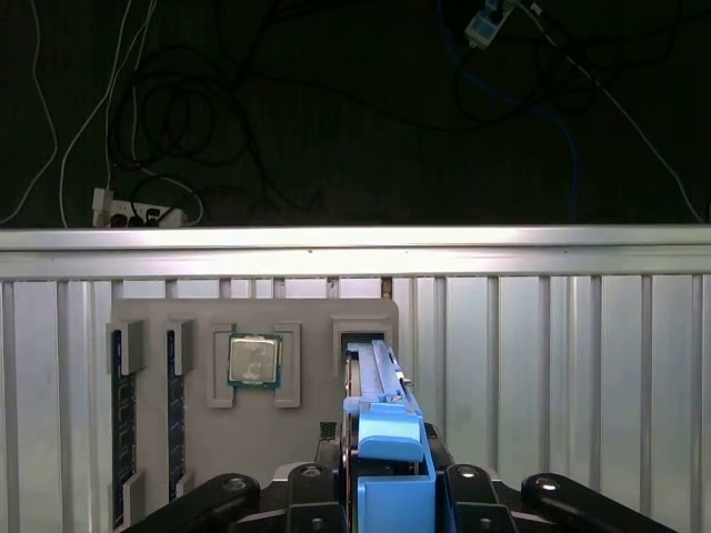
### Say how far the disk at (377, 383) is from the point at (150, 463).
23.1 cm

### In three-dimensional space, how far apart are the tray at (301, 445) and the processor chip at (253, 359)?
7.4 cm

### Depth reading at the point at (177, 279)?
32.4 cm

